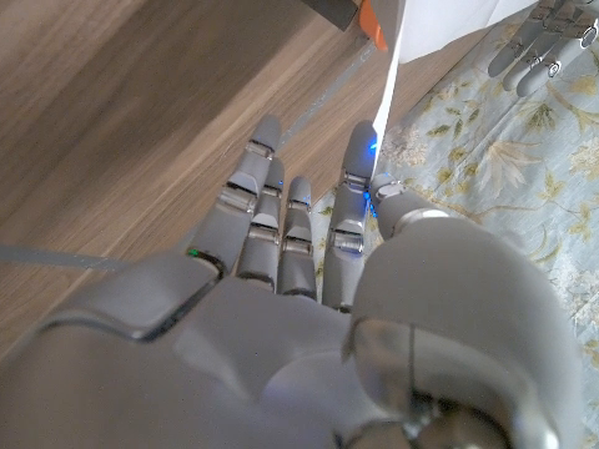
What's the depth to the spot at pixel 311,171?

It's 52.9 centimetres away.

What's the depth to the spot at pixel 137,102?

It's 25.5 centimetres away.

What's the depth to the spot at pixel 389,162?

It's 61.6 centimetres away.

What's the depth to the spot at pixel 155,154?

It's 29.9 centimetres away.

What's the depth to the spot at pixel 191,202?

It's 38.2 centimetres away.

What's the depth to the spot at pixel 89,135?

It's 24.9 centimetres away.

